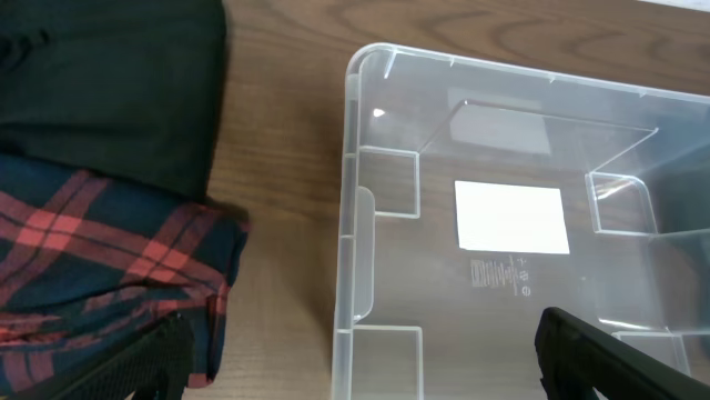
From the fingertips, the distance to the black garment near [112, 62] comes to 323 millimeters.
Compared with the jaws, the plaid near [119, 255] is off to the left.
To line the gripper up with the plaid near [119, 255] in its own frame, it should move 170 millimeters left and 75 millimeters down.
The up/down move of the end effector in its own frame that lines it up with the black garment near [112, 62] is 44 millimeters up.
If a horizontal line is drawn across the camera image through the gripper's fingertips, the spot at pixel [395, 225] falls above it.
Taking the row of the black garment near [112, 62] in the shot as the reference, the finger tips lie below it.
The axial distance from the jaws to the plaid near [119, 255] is 140 millimeters.
